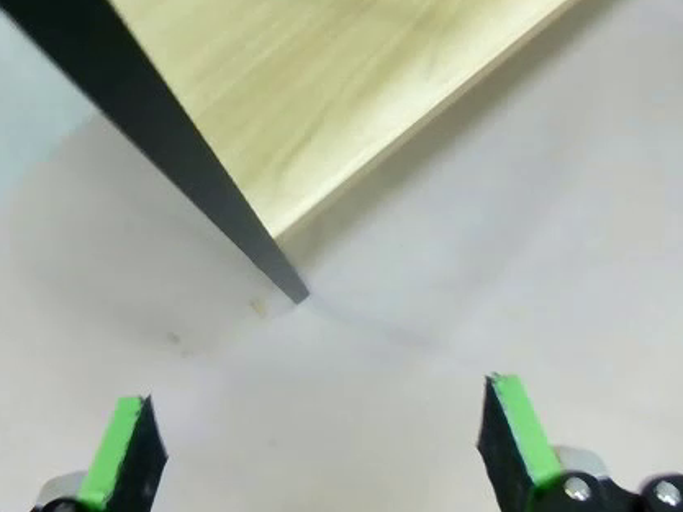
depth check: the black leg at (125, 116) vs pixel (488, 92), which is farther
It would be pixel (488, 92).

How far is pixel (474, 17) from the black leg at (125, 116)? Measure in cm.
My estimate is 18.1 centimetres.

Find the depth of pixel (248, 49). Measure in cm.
The depth is 22.5 centimetres.

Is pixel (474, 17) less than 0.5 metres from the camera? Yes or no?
Yes.

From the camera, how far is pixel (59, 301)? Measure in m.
Pixel (59, 301) sits about 0.376 metres away.

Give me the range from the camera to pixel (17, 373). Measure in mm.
It's about 368 millimetres away.

